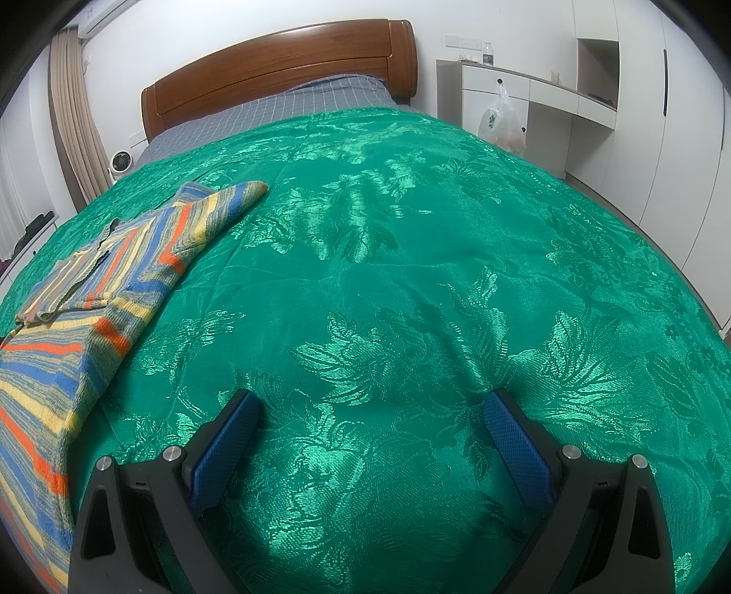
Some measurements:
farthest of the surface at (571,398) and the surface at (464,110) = the surface at (464,110)
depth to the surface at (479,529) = 6.1 centimetres
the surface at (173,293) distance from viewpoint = 15.1 centimetres
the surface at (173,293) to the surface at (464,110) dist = 156.8 centimetres
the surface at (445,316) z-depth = 11.7 centimetres
